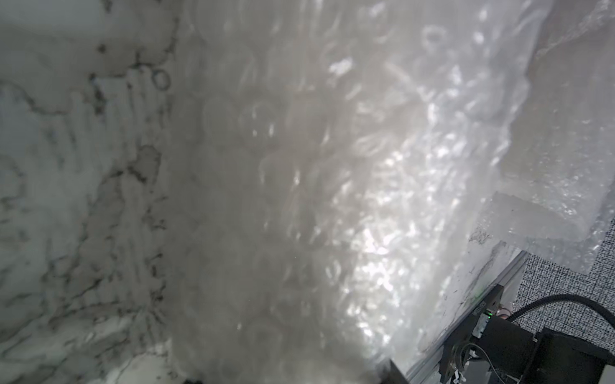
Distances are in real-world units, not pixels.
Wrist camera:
Between the spot at pixel [165, 126] and the spot at pixel [161, 26], the distance is 23 mm.
The camera sees the spot at pixel [161, 26] at a depth of 72 mm.
The depth of the spot at pixel [111, 172] is 72 mm.
From the viewpoint of this photo, the spot at pixel [165, 126] is 79 mm away.
